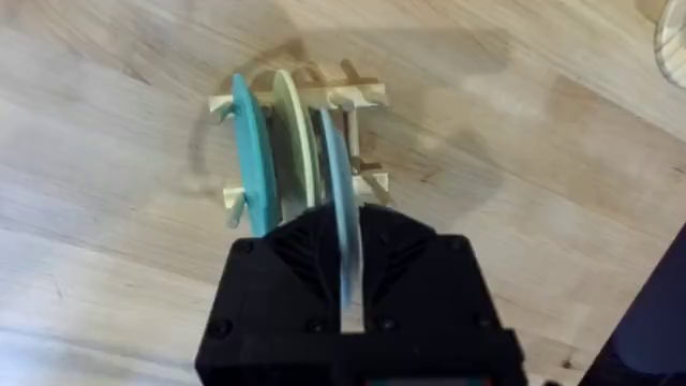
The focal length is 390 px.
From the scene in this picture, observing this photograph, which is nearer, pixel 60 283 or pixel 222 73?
pixel 222 73

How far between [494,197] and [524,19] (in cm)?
14.5

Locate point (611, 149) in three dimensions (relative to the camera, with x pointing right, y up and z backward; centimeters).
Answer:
(23.6, 3.4, -34.9)

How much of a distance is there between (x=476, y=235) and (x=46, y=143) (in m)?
0.34

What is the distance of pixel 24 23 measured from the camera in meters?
0.25

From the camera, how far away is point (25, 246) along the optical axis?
28.7 cm

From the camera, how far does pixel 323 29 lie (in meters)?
0.28

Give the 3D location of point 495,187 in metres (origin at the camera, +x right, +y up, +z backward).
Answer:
(0.129, 0.000, -0.341)

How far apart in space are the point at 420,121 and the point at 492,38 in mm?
83

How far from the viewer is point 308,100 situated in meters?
0.28

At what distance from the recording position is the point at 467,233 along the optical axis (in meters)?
0.35

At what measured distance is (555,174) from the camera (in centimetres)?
34.7

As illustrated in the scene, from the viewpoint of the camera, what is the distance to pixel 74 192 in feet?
0.93

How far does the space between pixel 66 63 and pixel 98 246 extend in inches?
5.24

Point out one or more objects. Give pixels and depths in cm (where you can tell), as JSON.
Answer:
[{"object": "dish rack", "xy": [359, 94], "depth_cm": 28.4}, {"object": "pale cream-yellow plate", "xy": [292, 129], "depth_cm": 21.7}, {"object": "darker teal plate", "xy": [252, 151]}]

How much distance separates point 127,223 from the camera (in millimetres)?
298

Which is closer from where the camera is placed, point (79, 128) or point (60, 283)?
point (79, 128)

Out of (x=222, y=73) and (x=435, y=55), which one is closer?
(x=222, y=73)
